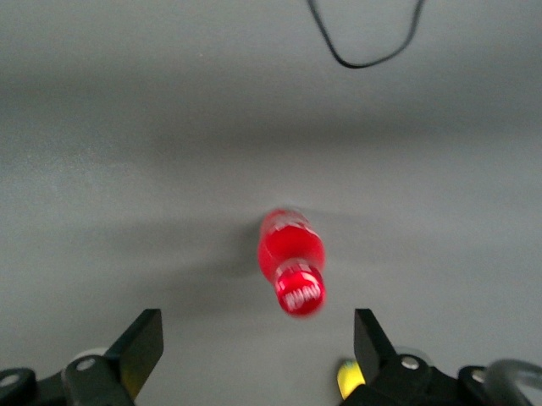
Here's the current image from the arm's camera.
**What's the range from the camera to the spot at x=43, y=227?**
Approximately 34.3 centimeters.

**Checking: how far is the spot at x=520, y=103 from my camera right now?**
Approximately 35.0 centimeters.

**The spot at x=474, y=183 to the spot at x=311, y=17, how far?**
Approximately 25.0 centimeters.

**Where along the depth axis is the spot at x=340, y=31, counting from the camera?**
Approximately 33.4 centimeters.

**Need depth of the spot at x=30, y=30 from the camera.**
Approximately 32.2 centimeters.

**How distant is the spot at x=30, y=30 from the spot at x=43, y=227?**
Approximately 19.9 centimeters.

